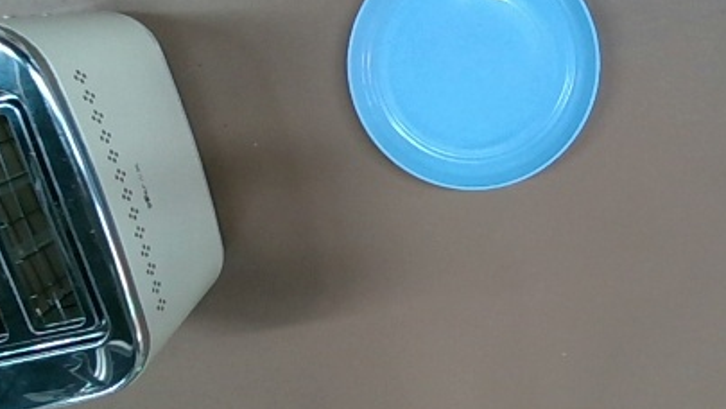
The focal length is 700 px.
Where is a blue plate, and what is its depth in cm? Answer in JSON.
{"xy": [474, 47], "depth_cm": 55.6}
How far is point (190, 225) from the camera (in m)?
0.53
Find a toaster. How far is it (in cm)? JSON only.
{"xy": [51, 115], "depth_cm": 40.2}
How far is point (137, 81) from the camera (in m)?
0.50
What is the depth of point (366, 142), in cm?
58.6
